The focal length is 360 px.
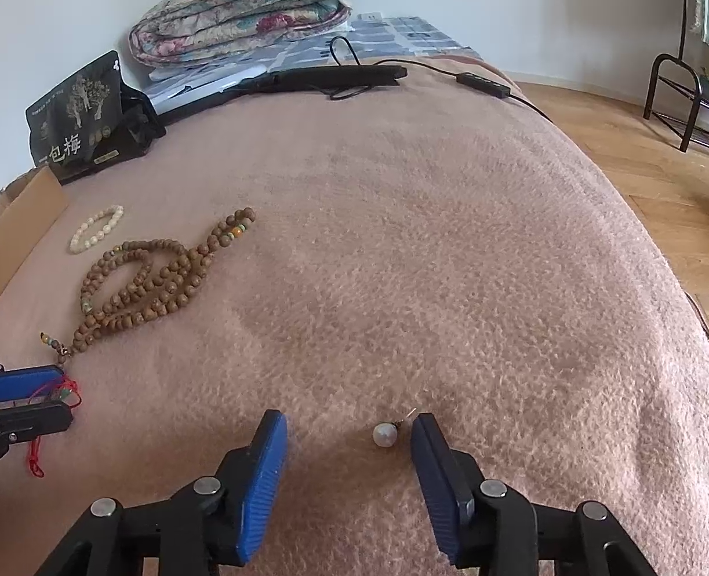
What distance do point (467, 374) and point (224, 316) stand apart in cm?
11.5

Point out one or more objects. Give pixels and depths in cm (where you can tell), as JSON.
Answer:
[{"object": "white bracelet", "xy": [96, 228]}, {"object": "folded quilt", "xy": [242, 3]}, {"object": "pearl earring", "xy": [384, 435], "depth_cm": 11.9}, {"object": "brown bead necklace", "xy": [145, 287]}]

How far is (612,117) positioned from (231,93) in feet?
4.894

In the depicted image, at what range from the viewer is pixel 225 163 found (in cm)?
28.5

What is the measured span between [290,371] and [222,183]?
18.1 centimetres

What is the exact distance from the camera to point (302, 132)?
0.992 feet

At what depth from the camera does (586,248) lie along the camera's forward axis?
16.7 centimetres

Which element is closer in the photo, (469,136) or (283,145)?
(469,136)

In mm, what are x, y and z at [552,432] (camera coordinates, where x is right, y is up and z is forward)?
(74, -51, 109)

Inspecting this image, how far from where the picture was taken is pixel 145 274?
0.610 feet

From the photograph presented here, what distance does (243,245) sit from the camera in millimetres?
200

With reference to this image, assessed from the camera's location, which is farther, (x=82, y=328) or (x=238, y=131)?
(x=238, y=131)

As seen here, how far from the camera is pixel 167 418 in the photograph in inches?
5.24

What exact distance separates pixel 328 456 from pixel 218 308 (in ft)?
0.311

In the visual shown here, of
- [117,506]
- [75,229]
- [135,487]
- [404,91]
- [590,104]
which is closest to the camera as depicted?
[117,506]

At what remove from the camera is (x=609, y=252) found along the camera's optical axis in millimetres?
165

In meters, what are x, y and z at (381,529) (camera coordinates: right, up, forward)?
(0.009, -0.078, 0.096)

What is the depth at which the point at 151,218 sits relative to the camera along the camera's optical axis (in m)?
0.246
